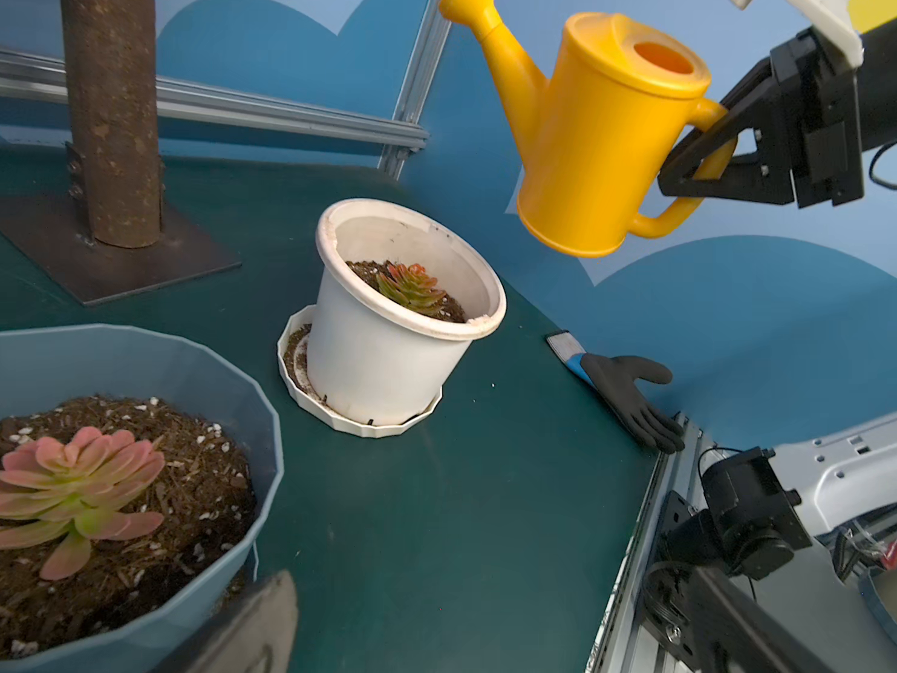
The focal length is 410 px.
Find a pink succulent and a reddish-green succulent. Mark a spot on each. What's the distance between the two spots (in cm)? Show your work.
Pink succulent: at (65, 481), depth ≈ 16.4 cm
Reddish-green succulent: at (410, 282), depth ≈ 34.8 cm
Gap across the image ≈ 14.4 cm
Depth gap = 34.8 - 16.4 = 18.4 cm
Straight-line distance = √(gap across the image² + depth gap²) = √(14.4² + 18.4²) = 23.4 cm
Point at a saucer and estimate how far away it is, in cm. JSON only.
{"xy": [372, 431], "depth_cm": 36.3}
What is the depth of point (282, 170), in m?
0.599
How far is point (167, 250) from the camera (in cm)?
39.1
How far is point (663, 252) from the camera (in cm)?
63.5
